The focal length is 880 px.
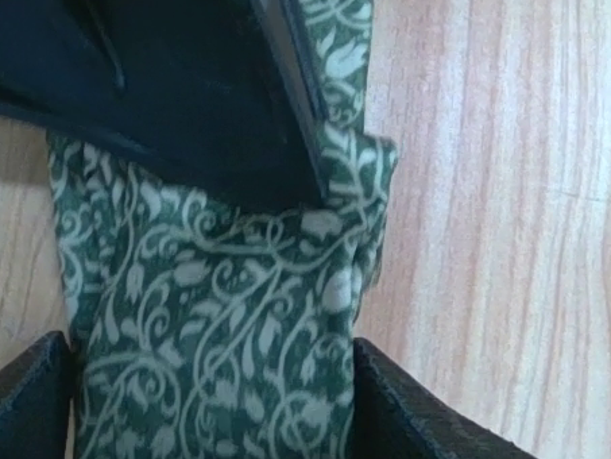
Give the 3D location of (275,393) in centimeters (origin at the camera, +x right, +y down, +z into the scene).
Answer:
(-0.5, 2.4, 12.9)

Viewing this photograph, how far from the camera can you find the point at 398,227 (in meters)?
0.16

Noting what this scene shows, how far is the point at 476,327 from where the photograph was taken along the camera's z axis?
0.529ft

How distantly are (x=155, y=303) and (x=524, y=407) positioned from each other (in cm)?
7.1

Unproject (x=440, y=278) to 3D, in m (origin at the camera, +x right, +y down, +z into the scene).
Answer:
(0.024, 0.009, 0.160)

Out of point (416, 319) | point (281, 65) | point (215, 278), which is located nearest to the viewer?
point (281, 65)

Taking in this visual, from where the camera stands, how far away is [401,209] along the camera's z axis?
16.0 cm

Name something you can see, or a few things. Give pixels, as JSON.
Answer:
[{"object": "green vine-patterned tie", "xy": [205, 427]}]

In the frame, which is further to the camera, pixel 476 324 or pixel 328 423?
pixel 476 324

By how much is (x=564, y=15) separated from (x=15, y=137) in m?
0.10

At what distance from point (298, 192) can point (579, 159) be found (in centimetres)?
6.1

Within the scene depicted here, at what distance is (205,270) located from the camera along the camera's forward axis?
0.439 feet

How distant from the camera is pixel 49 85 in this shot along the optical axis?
114mm

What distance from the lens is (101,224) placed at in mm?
142

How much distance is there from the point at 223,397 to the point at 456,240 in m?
0.06

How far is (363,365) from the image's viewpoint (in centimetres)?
13.4

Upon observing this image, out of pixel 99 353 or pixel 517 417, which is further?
pixel 517 417

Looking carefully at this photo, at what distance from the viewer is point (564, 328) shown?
0.16m
